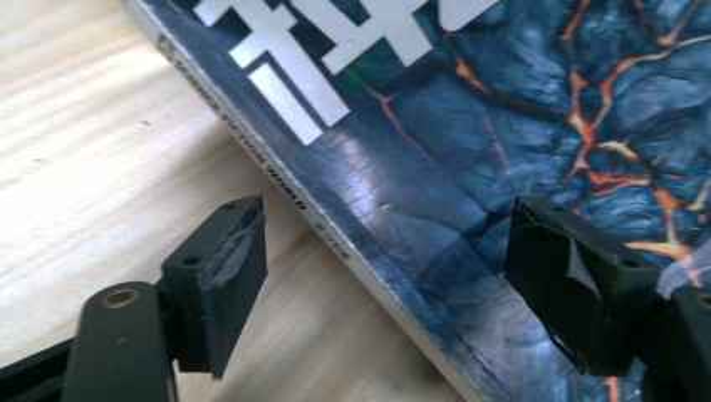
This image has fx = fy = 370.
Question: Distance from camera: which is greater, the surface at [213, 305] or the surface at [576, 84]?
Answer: the surface at [576, 84]

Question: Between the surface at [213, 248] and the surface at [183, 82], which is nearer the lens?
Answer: the surface at [213, 248]

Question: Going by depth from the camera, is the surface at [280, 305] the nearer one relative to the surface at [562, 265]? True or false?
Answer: false

